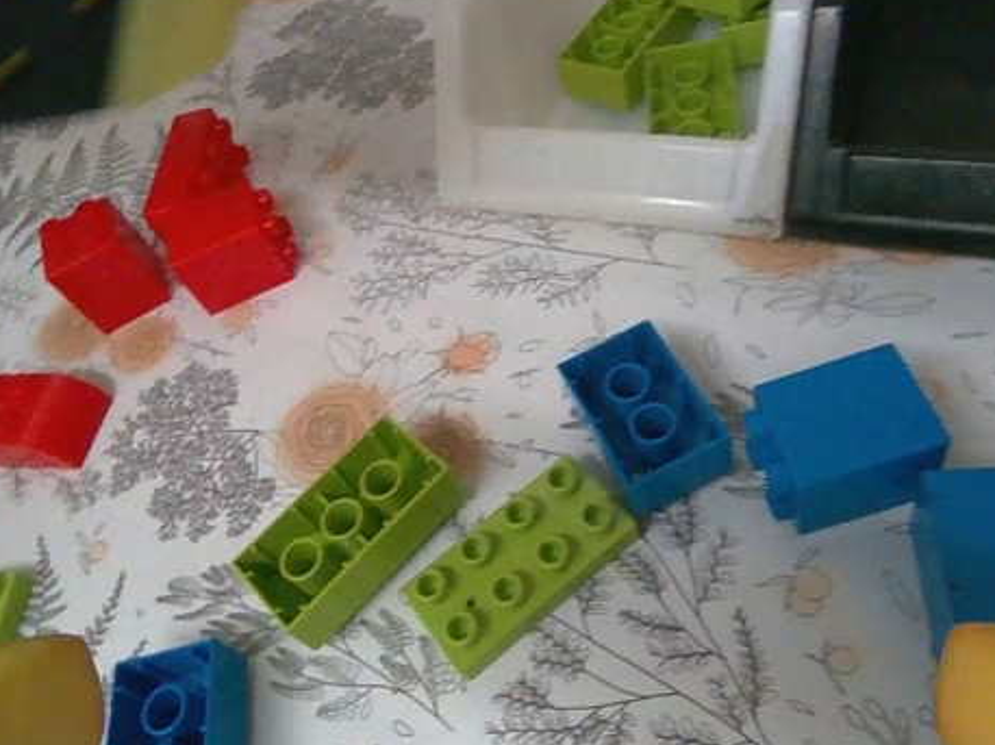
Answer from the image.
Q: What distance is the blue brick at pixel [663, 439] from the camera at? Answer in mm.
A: It's about 235 mm away.
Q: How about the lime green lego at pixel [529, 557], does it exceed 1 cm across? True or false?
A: true
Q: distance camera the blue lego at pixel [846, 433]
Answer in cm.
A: Around 21.2 cm.
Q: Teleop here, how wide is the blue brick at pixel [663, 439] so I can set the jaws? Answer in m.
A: Roughly 0.033 m.
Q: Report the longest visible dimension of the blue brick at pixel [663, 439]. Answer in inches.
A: About 2.0 in.
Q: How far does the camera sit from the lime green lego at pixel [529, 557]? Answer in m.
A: Estimated at 0.239 m.
